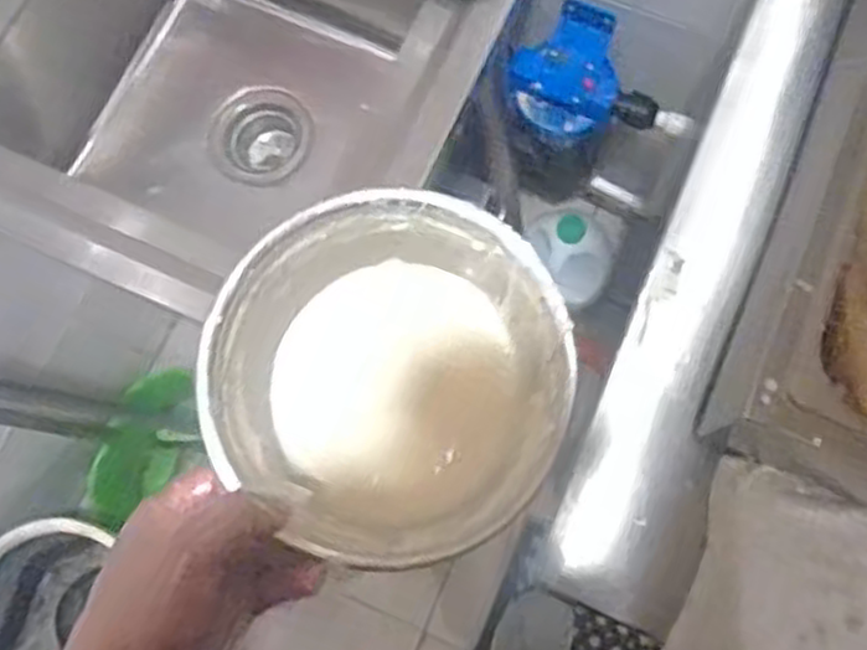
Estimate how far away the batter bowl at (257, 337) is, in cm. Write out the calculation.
Edge pixels: (385, 187), (385, 571)
Real size ≈ 21.9 cm
Size in pixels = 571 - 187 = 384 px
Focal length ≈ 890 px
Distance from the camera = focal length · real size / size in pixels = 890 · 21.9 / 384 = 50.8 cm
